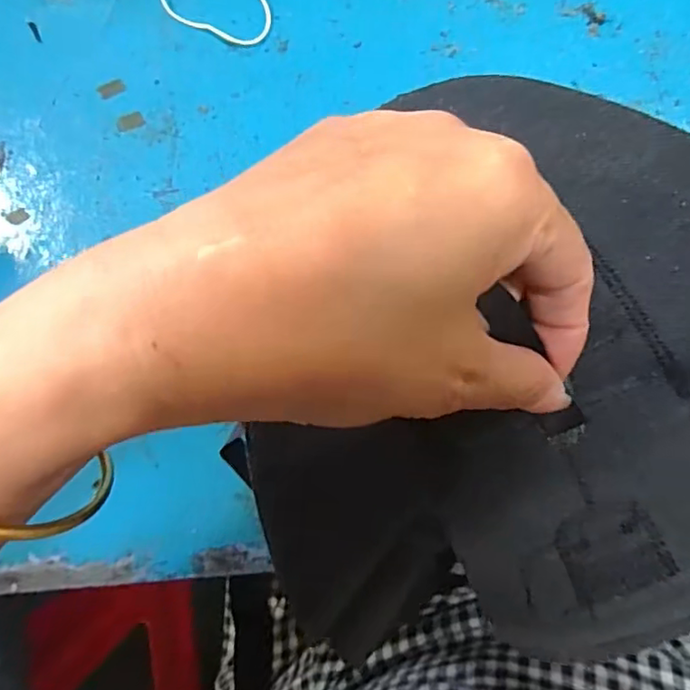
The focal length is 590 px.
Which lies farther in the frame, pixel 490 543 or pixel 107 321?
pixel 490 543

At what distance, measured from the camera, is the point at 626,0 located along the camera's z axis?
9.75 inches

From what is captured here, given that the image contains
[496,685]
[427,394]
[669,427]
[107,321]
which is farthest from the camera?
[496,685]

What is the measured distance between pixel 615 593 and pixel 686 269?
0.322ft

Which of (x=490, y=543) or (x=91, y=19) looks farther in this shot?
(x=91, y=19)

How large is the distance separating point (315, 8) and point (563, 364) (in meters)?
0.213

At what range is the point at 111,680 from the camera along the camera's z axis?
4.074 ft

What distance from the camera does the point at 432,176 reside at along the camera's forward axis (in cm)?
11.8

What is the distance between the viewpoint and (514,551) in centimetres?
19.1

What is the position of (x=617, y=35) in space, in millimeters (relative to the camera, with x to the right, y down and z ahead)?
(125, -142, 249)

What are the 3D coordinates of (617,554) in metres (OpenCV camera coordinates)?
(0.081, 0.061, 0.182)

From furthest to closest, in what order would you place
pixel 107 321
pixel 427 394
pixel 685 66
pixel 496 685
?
pixel 496 685
pixel 685 66
pixel 427 394
pixel 107 321

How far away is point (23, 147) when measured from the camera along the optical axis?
305 mm

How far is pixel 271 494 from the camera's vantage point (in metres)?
0.202

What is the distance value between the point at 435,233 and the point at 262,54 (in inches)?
8.36

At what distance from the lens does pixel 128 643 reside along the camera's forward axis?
1270 mm

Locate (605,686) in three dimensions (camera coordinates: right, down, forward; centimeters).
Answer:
(11.7, 15.0, 28.3)

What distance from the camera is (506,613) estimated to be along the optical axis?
0.193m

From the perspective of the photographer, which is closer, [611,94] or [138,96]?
[611,94]

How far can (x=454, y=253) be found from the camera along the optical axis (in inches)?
4.63

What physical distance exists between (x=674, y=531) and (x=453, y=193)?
12.6 cm

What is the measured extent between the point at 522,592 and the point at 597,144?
14.1cm
